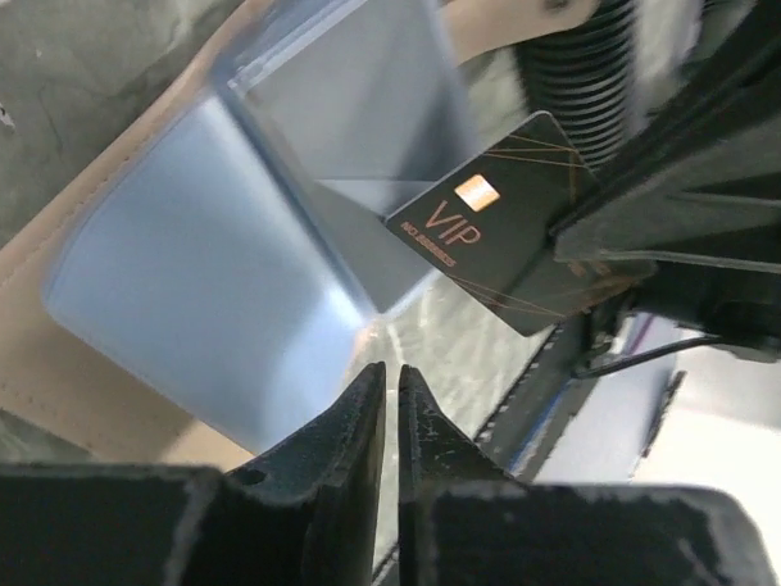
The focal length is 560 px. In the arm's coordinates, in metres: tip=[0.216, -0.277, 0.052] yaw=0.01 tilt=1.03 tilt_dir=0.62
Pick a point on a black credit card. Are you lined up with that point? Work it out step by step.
Black credit card: at (475, 223)
Going straight down, the gripper lands at: (314, 347)
Error right in the picture: about 0.036 m
Error up in the picture: about 0.036 m
Picture right, in the arm's axes = (cos(yaw), sin(yaw)) = (cos(0.01), sin(0.01)) = (1.000, 0.010)
Picture up, in the arm's axes = (-sin(yaw), cos(yaw)) = (-0.010, 1.000)
Move = error right * picture right + error up * picture up = 0.036 * (1.000, 0.010) + 0.036 * (-0.010, 1.000) = (0.036, 0.036) m
Target = tip + move = (0.216, -0.277) + (0.036, 0.036) = (0.252, -0.241) m
Length of the move = sqrt(0.036^2 + 0.036^2) = 0.051 m
Lined up (within 0.02 m)? 0.051 >= 0.02, so no
